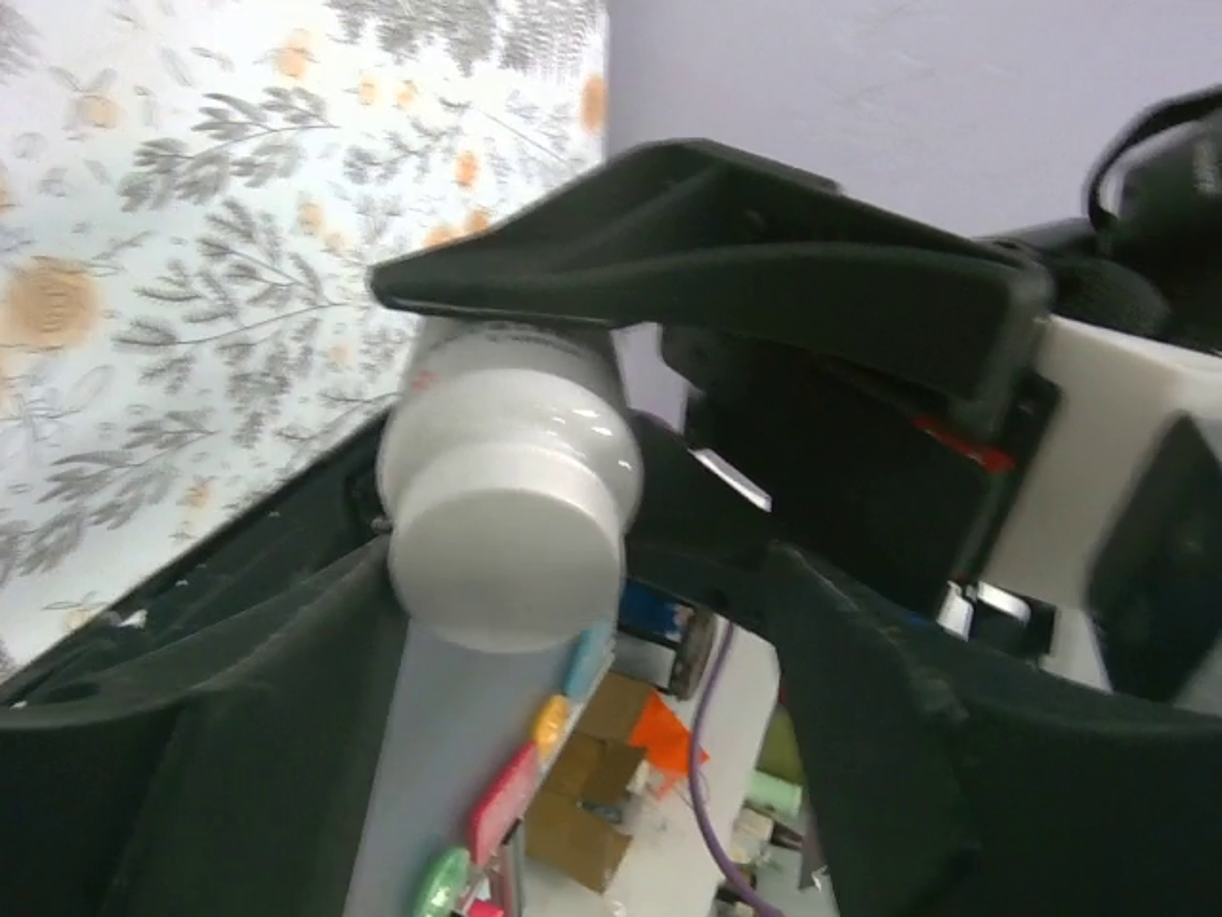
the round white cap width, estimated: 1.5 in
